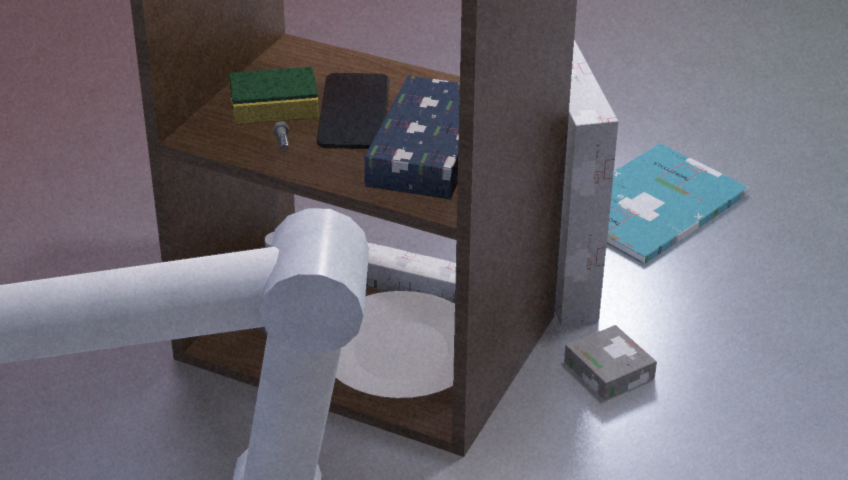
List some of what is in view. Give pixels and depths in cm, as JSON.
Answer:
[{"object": "phone", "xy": [352, 109], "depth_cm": 173.1}, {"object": "plate", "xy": [401, 346], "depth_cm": 187.1}]

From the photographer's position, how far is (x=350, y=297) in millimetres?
1252

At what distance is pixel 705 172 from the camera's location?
2194 millimetres

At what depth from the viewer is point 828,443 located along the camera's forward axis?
176.7 cm

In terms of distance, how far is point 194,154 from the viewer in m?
1.670

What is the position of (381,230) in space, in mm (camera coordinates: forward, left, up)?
(2098, 58, 13)

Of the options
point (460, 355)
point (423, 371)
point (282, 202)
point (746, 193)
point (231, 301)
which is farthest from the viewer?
point (746, 193)

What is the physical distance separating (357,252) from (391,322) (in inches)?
24.45

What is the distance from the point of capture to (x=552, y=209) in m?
1.812

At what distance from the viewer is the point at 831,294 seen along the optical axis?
6.527 feet

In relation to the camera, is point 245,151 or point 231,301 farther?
point 245,151

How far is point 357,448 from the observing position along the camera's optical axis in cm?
175.6

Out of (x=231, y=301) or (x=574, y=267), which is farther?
(x=574, y=267)

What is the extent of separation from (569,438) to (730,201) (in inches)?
21.03

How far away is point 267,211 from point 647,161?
58.3 cm

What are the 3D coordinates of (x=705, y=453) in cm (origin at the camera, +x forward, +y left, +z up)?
(175.2, -32.2, -24.4)

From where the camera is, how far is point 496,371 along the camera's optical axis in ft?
5.824

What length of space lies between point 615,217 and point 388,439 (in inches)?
20.58
